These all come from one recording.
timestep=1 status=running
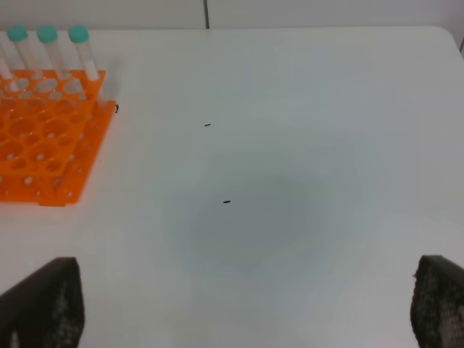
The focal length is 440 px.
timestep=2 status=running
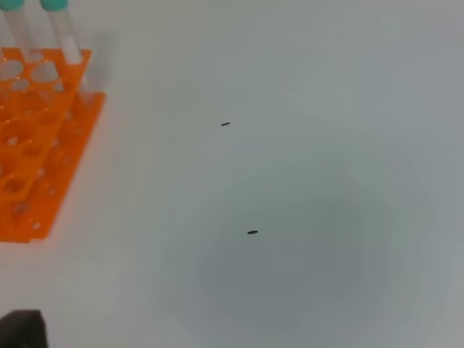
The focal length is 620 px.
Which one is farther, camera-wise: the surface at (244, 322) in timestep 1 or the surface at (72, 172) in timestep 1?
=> The surface at (72, 172) in timestep 1
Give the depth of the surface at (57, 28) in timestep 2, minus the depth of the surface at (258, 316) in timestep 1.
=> 5.6 inches
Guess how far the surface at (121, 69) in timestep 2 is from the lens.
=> Approximately 24.5 inches
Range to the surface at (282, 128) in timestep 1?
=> Approximately 21.6 inches
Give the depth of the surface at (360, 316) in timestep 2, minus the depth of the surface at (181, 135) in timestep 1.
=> -5.0 inches
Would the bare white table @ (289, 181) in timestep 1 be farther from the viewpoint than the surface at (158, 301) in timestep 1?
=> Yep
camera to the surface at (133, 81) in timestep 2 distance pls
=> Approximately 24.0 inches
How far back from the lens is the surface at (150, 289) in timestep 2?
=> Approximately 17.5 inches
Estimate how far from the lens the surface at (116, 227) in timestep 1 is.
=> Approximately 18.0 inches
